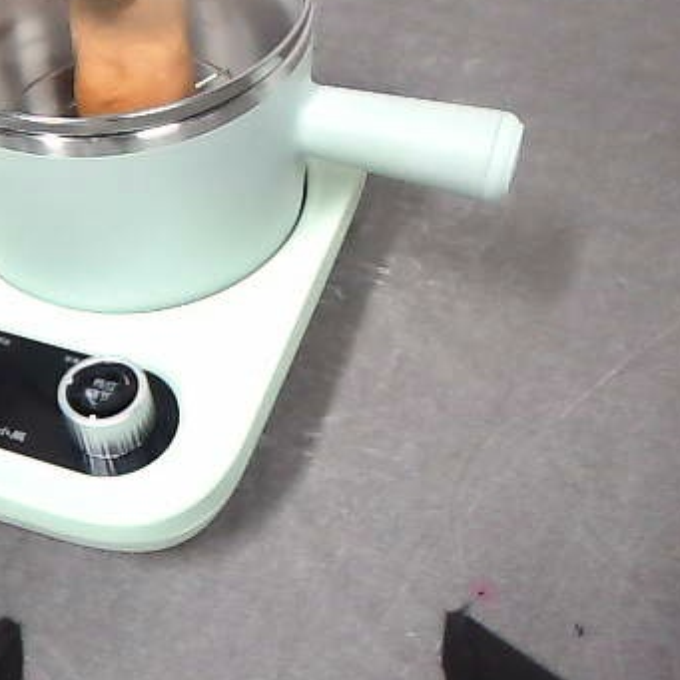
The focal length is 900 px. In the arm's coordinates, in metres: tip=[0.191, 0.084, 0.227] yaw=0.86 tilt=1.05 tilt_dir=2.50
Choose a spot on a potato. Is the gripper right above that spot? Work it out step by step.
Potato: at (128, 44)
Spot straight below the gripper: below the picture
Error right in the picture: about -0.046 m
Error up in the picture: about 0.267 m
Picture right, in the arm's axes = (cos(yaw), sin(yaw)) = (cos(0.86), sin(0.86)) = (0.652, 0.758)
Picture up, in the arm's axes = (-sin(yaw), cos(yaw)) = (-0.758, 0.652)
Move = error right * picture right + error up * picture up = -0.046 * (0.652, 0.758) + 0.267 * (-0.758, 0.652) = (-0.232, 0.139) m
Target = tip + move = (0.191, 0.084) + (-0.232, 0.139) = (-0.041, 0.223) m
Distance to move = sqrt((-0.232)^2 + 0.139^2) = 0.270 m
Lined up (within 0.02 m)? 0.270 >= 0.02, so no
